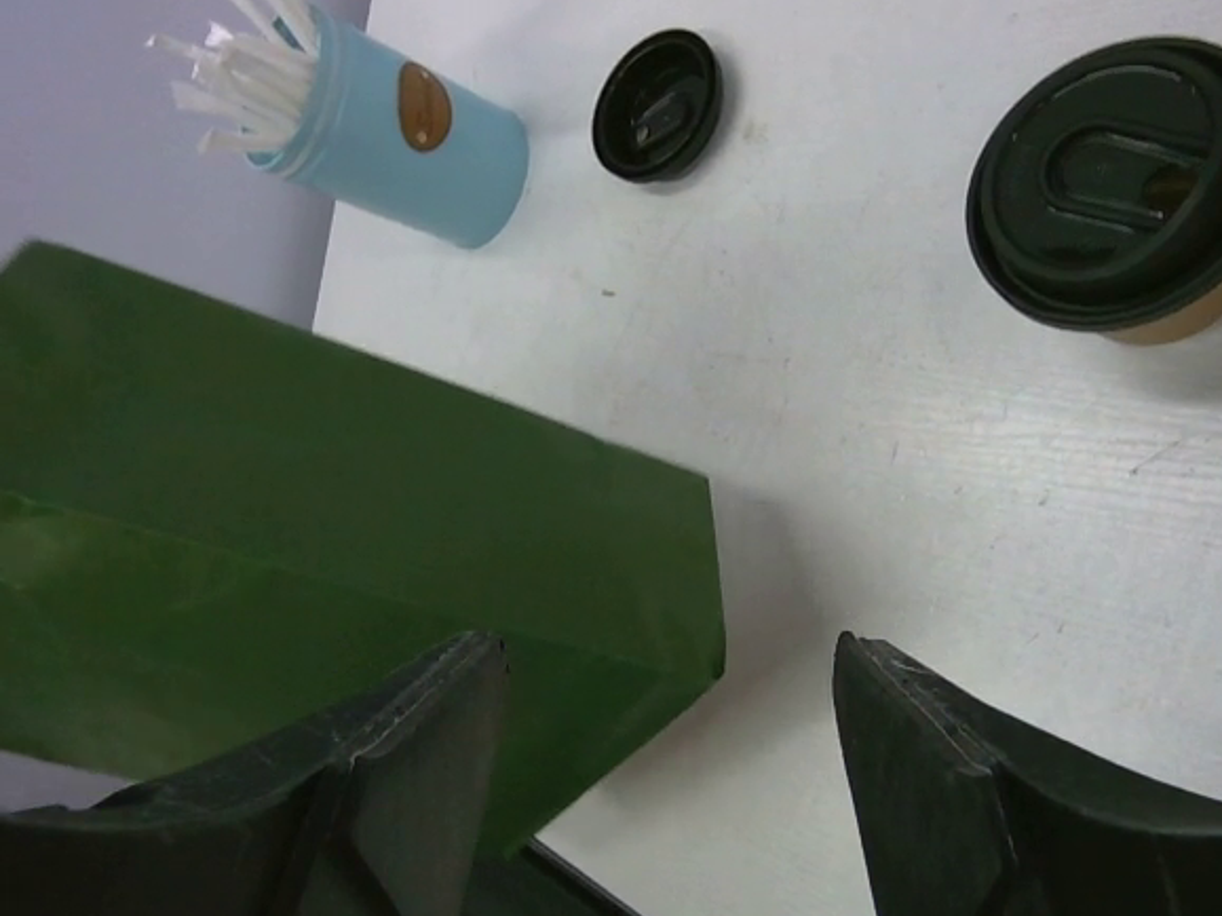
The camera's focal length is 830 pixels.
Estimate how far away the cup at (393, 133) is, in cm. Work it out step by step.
Actual size ≈ 15.3 cm
Endpoints: (309, 97), (522, 190)
Size in pixels = √((522 - 309)² + (190 - 97)²) = 232 px
Depth = focal length × actual size / size in pixels = 830 × 15.3 / 232 = 54.7 cm
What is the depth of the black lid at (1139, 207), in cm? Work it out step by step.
Actual size ≈ 8.3 cm
Endpoints: (1068, 64), (1187, 302)
Size in pixels = √((1187 - 1068)² + (302 - 64)²) = 266 px
Depth = focal length × actual size / size in pixels = 830 × 8.3 / 266 = 25.9 cm
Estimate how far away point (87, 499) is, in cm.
22.8
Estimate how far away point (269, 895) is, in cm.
6.3
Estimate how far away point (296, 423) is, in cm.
27.4
